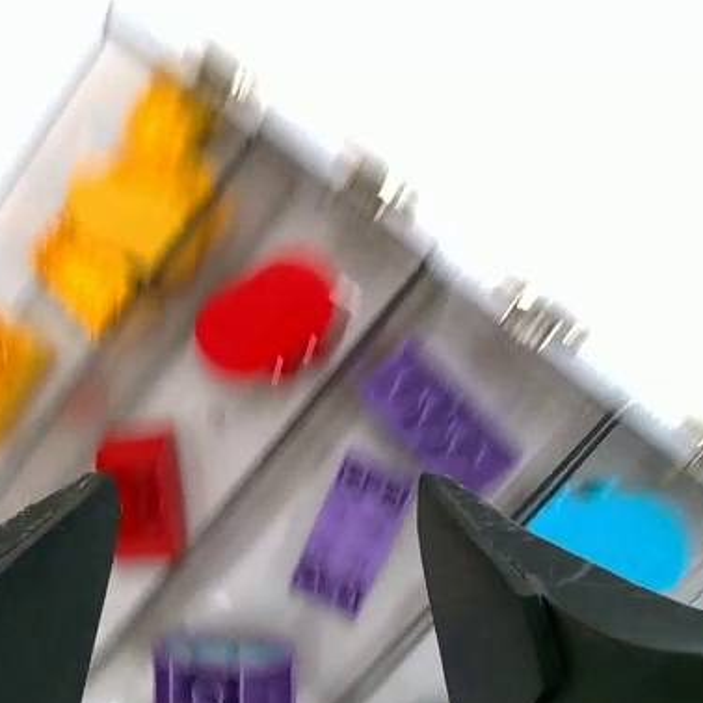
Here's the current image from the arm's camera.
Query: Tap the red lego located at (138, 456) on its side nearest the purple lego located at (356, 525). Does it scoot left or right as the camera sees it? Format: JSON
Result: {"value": "left"}
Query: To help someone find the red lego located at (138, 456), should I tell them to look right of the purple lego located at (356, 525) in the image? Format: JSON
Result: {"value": "no"}
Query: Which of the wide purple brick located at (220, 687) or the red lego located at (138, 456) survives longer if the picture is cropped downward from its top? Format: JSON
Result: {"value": "the wide purple brick"}
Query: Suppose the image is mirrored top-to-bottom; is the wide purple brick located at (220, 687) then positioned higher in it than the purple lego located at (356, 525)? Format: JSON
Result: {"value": "yes"}
